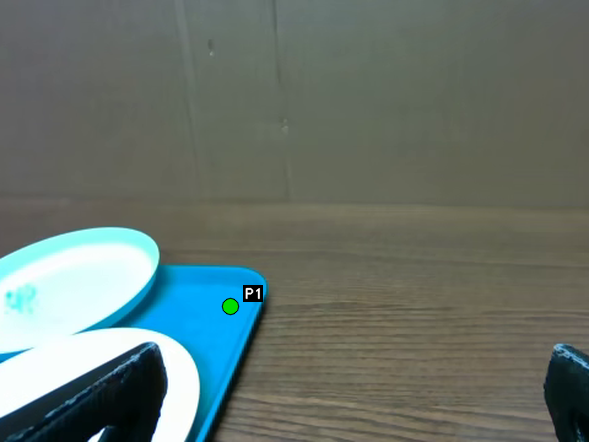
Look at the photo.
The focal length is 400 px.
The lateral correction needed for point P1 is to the left.
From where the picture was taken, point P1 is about 0.404 metres away.
